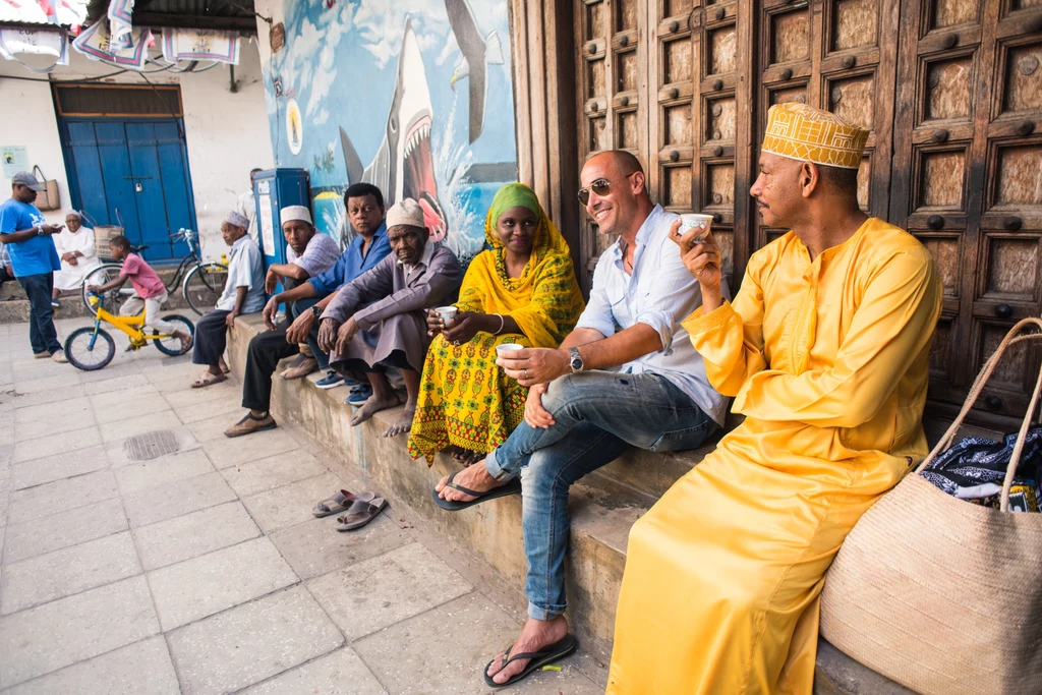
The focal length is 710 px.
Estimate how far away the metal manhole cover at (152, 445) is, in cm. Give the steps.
Edge pixels: (125, 452), (177, 438)
True size ≈ 37.4 cm
Size in pixels = √((177 − 125)² + (452 − 438)²) = 54 px
Distance = focal length × true size ÷ size in pixels = 710 × 37.4 ÷ 54 = 491.7 cm
